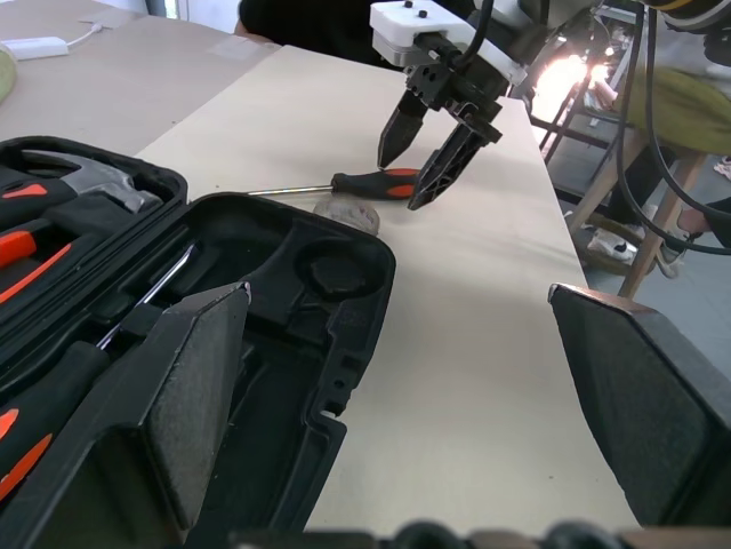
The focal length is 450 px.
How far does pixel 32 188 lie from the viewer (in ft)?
0.867

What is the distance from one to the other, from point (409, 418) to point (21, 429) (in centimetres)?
16.2

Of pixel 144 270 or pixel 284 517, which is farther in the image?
pixel 144 270

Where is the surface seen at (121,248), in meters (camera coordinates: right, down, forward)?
(-0.130, -0.016, 0.240)

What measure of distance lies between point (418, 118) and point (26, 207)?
0.265 metres

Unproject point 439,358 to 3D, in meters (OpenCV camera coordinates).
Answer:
(0.042, 0.046, 0.258)

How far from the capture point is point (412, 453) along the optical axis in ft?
0.683

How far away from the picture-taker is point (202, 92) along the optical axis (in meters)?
0.472

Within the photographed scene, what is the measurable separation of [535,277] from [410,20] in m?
0.195

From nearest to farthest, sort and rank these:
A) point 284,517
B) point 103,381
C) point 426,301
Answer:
1. point 103,381
2. point 284,517
3. point 426,301

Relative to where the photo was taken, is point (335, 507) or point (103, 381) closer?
point (103, 381)

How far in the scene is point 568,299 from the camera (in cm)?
9.7

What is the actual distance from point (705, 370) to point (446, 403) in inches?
6.94

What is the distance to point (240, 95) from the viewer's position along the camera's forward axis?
47.9 centimetres

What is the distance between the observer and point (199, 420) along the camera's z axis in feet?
0.238

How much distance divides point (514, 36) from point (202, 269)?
233 mm

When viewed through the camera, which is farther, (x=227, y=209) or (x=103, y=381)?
(x=227, y=209)

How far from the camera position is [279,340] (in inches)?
9.34

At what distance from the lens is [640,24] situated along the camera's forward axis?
0.328 metres

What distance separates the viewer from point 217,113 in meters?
0.437

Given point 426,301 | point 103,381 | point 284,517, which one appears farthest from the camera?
point 426,301

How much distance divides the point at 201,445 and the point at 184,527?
0.040 ft

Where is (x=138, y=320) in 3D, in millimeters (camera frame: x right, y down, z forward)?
(-110, 21, 219)
